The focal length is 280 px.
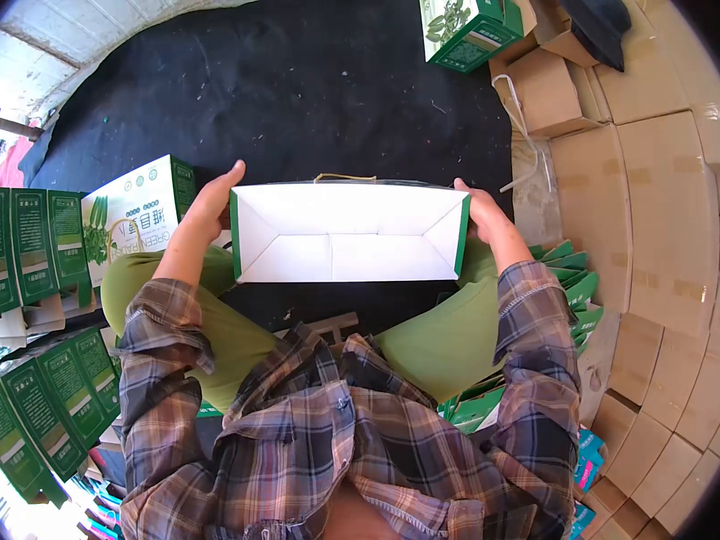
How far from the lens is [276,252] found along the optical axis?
1.240 feet

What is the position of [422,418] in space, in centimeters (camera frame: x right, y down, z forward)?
(6.9, 15.9, 26.1)

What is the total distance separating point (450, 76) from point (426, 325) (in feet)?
2.251

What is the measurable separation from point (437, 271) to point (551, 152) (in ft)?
2.627

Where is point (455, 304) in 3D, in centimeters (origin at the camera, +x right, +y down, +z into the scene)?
(15.2, 5.4, 41.7)

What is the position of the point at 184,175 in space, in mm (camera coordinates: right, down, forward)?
(-430, -233, 551)

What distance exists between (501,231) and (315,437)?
0.338 meters

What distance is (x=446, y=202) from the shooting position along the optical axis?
1.278ft

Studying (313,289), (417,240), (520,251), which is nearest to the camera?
(520,251)

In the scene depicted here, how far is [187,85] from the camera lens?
0.562 m

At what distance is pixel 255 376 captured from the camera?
375mm

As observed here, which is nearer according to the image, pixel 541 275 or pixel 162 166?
pixel 541 275

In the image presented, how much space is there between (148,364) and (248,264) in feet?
0.678

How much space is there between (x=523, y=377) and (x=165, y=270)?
41.9 centimetres

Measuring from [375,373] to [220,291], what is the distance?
417mm

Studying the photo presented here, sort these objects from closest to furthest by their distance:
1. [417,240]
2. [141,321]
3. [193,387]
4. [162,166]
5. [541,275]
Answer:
[141,321], [193,387], [541,275], [417,240], [162,166]

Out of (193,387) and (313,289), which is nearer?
(193,387)

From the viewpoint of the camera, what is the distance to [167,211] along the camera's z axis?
1.658 feet

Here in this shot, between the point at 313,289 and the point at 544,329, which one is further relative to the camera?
the point at 313,289

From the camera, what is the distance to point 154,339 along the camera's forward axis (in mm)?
216

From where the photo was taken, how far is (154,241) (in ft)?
1.665

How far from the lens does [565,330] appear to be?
0.780 ft

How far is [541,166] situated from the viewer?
29.67 inches
